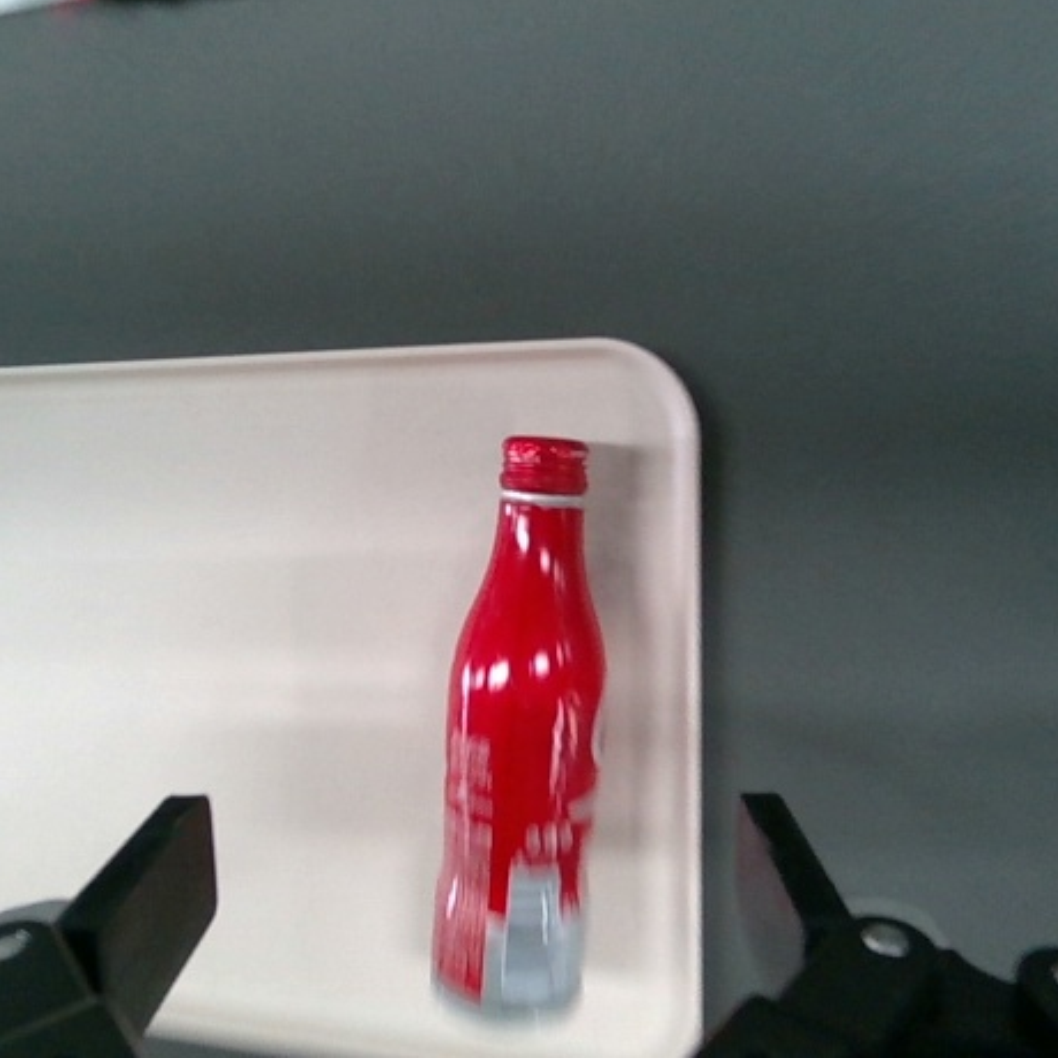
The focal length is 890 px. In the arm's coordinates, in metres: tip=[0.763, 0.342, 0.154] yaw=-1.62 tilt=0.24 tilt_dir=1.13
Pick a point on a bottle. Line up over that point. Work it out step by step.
Bottle: at (523, 730)
Spot straight below the gripper: (586, 655)
Error right in the image: about -0.018 m
Error up in the image: about -0.021 m
Image right, in the arm's axes = (cos(yaw), sin(yaw)) = (cos(-1.62), sin(-1.62)) = (-0.049, -0.999)
Image up, in the arm's axes = (-sin(yaw), cos(yaw)) = (0.999, -0.049)
Move = error right * image right + error up * image up = -0.018 * (-0.049, -0.999) + (-0.021) * (0.999, -0.049) = (-0.020, 0.019) m
New position = tip + move = (0.763, 0.342) + (-0.020, 0.019) = (0.743, 0.361) m
Length of the move = sqrt((-0.020)^2 + 0.019^2) = 0.028 m
Lined up already (within 0.02 m)? 0.028 >= 0.02, so no
